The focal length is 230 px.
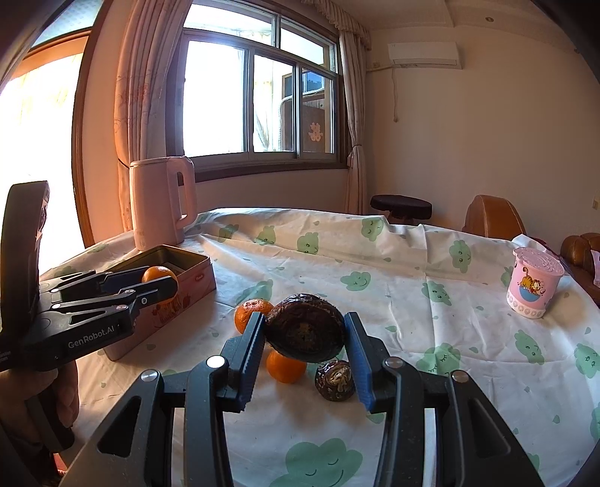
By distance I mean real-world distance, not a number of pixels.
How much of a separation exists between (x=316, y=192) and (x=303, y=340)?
2.019 meters

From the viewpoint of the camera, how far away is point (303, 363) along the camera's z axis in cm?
17.3

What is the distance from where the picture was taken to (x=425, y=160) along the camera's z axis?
198.9cm

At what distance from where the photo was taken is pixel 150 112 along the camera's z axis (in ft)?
2.459

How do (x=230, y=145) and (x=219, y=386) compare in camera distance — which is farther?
(x=230, y=145)

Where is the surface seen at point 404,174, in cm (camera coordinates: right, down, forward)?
(109.9, -89.6, 218.8)

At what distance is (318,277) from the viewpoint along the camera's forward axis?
35.2 centimetres

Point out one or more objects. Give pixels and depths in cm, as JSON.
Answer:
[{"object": "tin", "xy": [187, 292], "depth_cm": 27.2}, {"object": "dark wrinkled fruit", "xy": [305, 331], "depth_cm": 10.4}, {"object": "tangerine", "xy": [157, 274], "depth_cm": 16.9}]

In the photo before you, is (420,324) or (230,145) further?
(230,145)

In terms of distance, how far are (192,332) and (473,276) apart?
16.98 inches

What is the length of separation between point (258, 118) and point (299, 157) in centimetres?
51.3

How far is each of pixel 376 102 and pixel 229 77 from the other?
169.1 cm

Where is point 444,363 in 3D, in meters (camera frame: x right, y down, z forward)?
(0.139, 0.103, 0.177)

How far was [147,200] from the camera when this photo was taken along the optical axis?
1.376 ft

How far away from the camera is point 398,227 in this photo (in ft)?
1.347

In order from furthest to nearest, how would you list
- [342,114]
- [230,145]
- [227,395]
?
[342,114]
[230,145]
[227,395]

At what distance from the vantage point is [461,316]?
0.793 ft

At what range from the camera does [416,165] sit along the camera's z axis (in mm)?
2070
